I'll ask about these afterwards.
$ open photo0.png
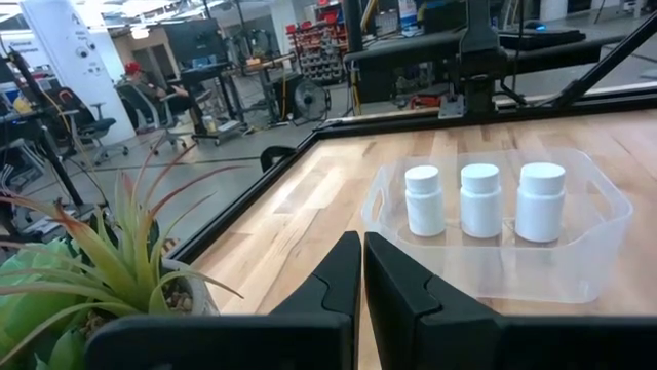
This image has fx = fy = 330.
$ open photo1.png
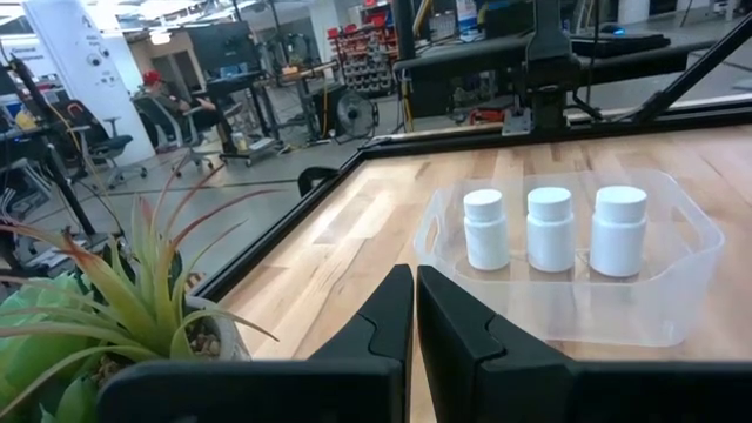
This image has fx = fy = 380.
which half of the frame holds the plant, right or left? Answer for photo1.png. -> Left.
